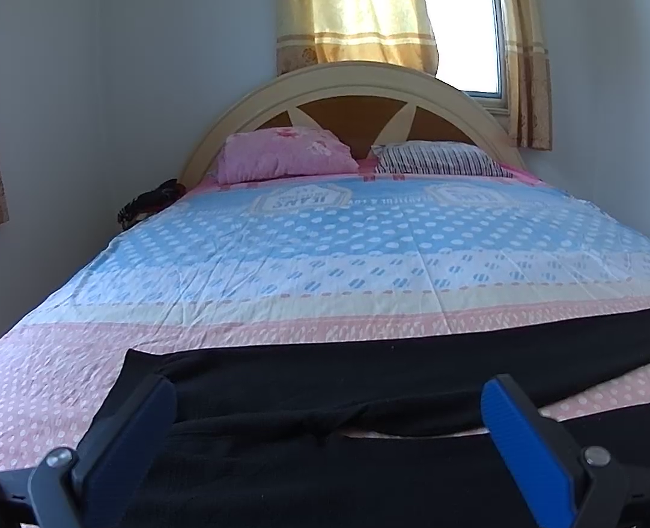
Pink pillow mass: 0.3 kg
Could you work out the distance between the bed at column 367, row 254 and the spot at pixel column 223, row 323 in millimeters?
330 millimeters
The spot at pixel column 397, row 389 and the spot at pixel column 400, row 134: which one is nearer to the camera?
the spot at pixel column 397, row 389
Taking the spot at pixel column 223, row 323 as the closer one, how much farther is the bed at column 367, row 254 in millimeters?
204 millimeters
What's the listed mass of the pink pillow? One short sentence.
The pink pillow's mass is listed as 0.3 kg.
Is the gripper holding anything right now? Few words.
Nothing, jaws are open
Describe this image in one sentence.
A bedroom seen past two gripper fingers, with black trousers or similar dark fabric laid across a bed that has a blue, white and pink cover, two pillows and a curved headboard below a curtained window.
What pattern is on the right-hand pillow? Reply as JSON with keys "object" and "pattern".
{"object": "right-hand pillow", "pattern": "dark and light stripes"}
